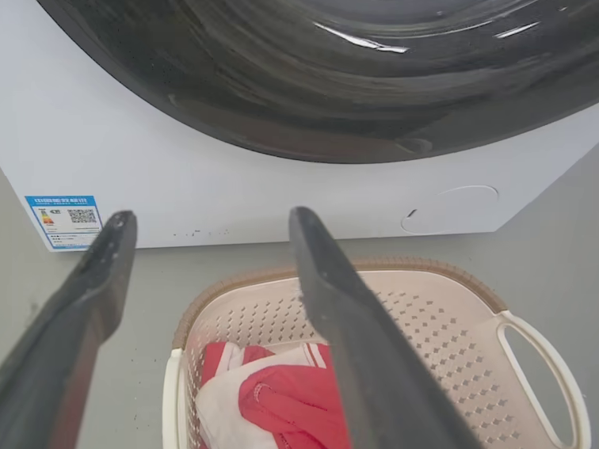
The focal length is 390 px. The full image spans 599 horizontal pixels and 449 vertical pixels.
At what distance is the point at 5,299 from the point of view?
1.453 feet

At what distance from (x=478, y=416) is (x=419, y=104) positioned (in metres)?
0.306

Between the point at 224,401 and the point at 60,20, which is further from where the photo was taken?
the point at 224,401

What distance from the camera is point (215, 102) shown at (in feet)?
0.918

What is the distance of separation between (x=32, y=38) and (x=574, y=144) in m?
0.555

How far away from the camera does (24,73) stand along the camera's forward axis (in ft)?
0.806

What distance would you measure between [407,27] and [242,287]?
25.6 cm

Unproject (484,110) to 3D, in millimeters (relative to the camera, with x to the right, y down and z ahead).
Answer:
(147, -93, 337)

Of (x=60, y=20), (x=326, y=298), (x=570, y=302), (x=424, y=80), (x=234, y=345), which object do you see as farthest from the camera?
(x=570, y=302)

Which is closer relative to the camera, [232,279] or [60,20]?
[60,20]

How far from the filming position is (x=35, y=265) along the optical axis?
1.556 ft

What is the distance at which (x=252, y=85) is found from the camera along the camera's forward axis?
282 mm

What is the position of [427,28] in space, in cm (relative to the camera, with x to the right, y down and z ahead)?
(9.5, -14.7, 30.0)

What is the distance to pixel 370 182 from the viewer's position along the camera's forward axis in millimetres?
464

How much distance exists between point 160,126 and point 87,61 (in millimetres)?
82

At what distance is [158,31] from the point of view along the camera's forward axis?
0.225 m

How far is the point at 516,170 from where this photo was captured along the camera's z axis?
0.506m

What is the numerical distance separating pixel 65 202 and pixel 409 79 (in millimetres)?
354

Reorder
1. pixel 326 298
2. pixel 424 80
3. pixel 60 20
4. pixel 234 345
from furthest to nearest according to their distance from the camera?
pixel 234 345, pixel 424 80, pixel 60 20, pixel 326 298

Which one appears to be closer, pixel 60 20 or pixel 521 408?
pixel 60 20

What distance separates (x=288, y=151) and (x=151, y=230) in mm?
226

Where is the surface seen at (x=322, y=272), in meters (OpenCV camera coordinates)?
(0.005, 0.010, 0.085)

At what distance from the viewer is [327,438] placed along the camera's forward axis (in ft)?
1.157
